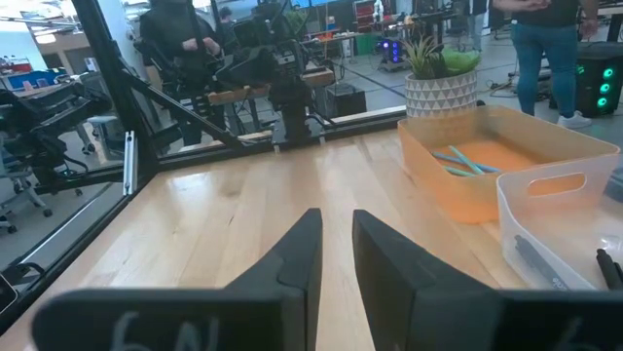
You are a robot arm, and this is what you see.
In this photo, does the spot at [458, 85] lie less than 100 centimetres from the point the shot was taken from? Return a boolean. true
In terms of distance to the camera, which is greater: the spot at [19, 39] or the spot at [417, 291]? the spot at [19, 39]
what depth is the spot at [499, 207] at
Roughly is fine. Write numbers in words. thirty-one centimetres
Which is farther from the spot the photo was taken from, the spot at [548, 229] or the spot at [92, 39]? the spot at [92, 39]
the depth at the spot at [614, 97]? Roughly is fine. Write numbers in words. two hundred fifty-six centimetres
